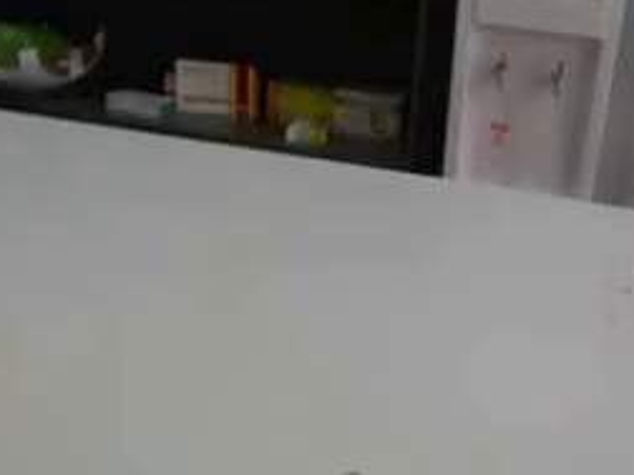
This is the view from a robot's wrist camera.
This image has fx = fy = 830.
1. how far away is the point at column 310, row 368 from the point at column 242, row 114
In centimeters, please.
163.0 centimeters
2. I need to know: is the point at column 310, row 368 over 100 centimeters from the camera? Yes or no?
No
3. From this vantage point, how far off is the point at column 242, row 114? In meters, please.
1.993 meters
